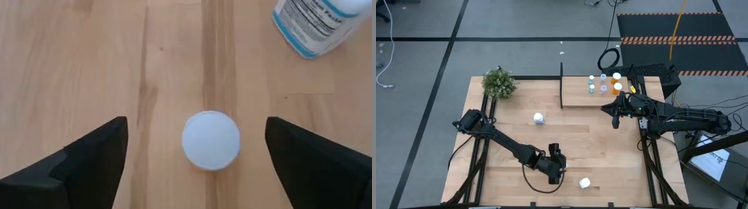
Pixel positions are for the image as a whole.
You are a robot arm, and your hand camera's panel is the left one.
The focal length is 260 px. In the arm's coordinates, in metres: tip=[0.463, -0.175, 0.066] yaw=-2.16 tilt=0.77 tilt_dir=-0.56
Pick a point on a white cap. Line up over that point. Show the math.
White cap: at (211, 140)
Where the gripper would land: (195, 134)
Error right in the picture ≈ 0.007 m
Error up in the picture ≈ -0.003 m
Picture right, in the arm's axes = (cos(yaw), sin(yaw)) = (cos(-2.16), sin(-2.16)) = (-0.556, -0.831)
Picture up, in the arm's axes = (-sin(yaw), cos(yaw)) = (0.831, -0.556)
Move = error right × picture right + error up × picture up = 0.007 × (-0.556, -0.831) + (-0.003) × (0.831, -0.556) = (-0.006, -0.004) m
New position = tip + move = (0.463, -0.175) + (-0.006, -0.004) = (0.457, -0.179) m
Length of the move = √((-0.006)² + (-0.004)²) = 0.007 m
Lined up before the move (within 0.02 m)? 0.007 < 0.02, so yes
